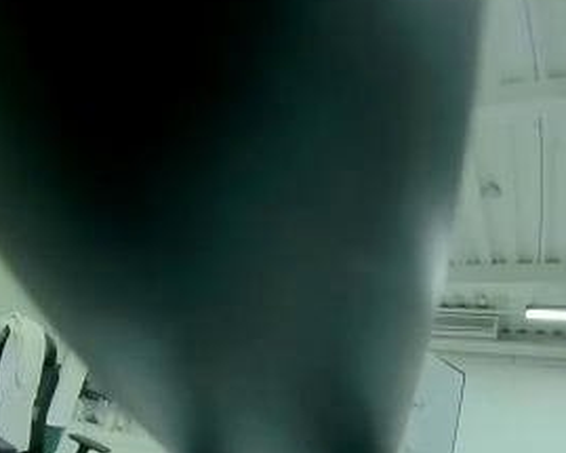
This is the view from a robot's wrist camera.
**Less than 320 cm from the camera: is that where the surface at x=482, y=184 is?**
yes

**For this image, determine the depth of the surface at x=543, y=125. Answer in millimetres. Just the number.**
1490

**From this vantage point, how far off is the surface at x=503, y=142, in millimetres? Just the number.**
1693

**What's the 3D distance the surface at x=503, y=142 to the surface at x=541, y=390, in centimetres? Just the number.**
288.0

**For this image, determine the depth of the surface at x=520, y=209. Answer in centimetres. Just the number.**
197.2

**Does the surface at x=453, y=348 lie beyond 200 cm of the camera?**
yes

